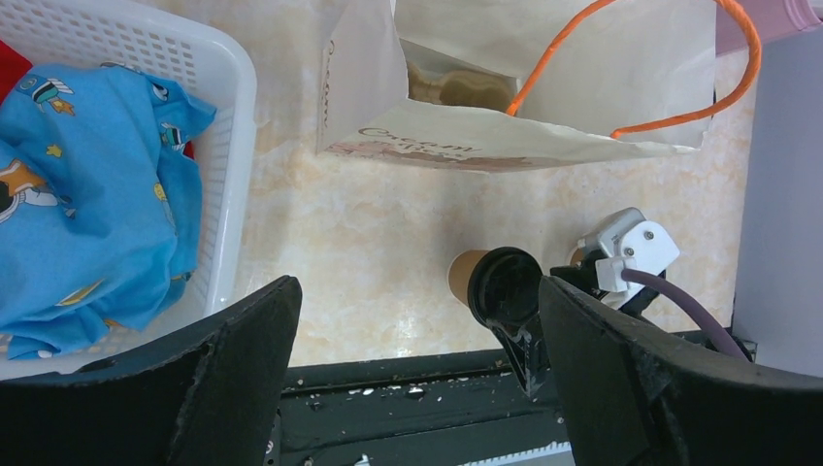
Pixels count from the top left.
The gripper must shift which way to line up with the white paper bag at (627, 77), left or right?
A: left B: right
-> B
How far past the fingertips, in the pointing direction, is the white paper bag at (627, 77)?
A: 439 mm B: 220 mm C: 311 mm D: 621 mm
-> B
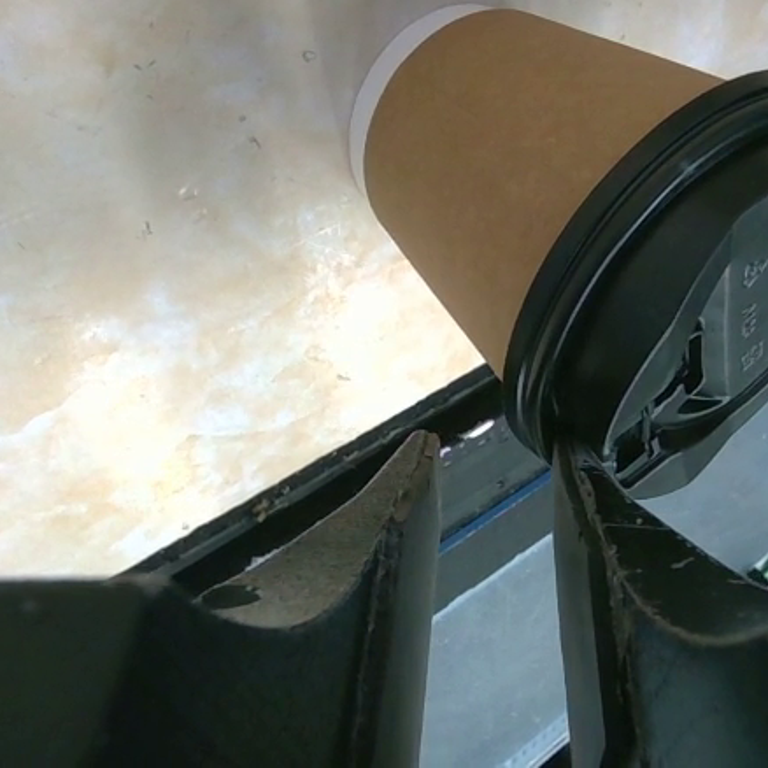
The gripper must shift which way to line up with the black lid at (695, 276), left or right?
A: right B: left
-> A
